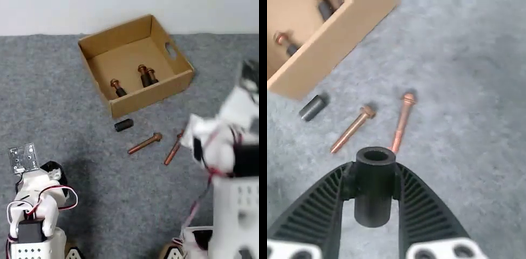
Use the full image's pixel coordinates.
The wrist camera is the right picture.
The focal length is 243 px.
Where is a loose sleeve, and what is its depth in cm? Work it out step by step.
Position in the image: (313, 108)
Edges: (302, 118), (324, 97)
Size in pixels = sqrt((324 - 302)^2 + (118 - 97)^2) = 30 px
Physical size: about 3.9 cm
Distance from the camera = focal length * physical size / size in pixels = 243 * 3.9 / 30 = 31.6 cm
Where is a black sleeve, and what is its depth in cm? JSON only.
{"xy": [374, 194], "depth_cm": 11.9}
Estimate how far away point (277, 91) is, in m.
0.286
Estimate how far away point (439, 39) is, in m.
0.299
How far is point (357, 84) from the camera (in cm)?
31.7
